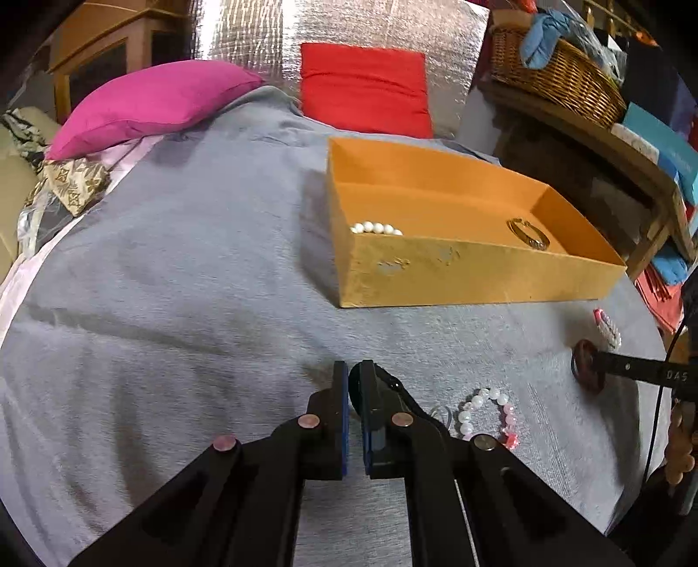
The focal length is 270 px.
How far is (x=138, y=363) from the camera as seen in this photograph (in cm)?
13.2

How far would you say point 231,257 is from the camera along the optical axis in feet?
0.68

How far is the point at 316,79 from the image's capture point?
0.58 meters

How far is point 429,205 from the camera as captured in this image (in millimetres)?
299

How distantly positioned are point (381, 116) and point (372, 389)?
74.5cm

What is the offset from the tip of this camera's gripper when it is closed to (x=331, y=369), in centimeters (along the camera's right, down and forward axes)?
(-1.0, 0.6, 2.4)

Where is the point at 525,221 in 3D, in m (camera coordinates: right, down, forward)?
(0.246, -0.109, 0.304)

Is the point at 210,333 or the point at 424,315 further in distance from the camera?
the point at 424,315

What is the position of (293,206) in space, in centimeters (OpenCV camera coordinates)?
(-5.9, -9.8, 26.7)

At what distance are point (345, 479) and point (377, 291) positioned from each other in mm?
115

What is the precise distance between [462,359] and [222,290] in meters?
0.18

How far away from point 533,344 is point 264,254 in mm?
237

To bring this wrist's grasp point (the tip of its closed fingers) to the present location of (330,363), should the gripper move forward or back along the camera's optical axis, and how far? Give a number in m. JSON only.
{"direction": "forward", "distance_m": 0.026}

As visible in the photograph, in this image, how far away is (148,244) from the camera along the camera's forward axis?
0.21 meters

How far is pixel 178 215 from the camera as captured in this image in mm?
241

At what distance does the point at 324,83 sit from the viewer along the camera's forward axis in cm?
57.8

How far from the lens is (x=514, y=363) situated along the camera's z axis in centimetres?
16.6

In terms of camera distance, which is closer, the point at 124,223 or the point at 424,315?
the point at 424,315

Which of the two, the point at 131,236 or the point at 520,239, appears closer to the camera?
the point at 131,236

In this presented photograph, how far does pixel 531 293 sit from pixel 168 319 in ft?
0.96

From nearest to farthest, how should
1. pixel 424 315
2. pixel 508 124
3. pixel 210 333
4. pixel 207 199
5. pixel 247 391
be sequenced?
pixel 247 391 < pixel 210 333 < pixel 424 315 < pixel 207 199 < pixel 508 124

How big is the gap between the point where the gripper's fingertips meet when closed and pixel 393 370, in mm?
40

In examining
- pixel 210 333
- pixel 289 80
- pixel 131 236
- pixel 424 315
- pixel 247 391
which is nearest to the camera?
pixel 247 391

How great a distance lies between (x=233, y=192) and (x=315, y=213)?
4.41 inches

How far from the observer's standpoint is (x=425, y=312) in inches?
7.49

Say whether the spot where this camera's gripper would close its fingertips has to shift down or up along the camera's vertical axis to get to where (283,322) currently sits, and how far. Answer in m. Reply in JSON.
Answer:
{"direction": "up", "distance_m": 0.019}

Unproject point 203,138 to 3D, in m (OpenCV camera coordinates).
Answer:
(-0.255, -0.282, 0.356)
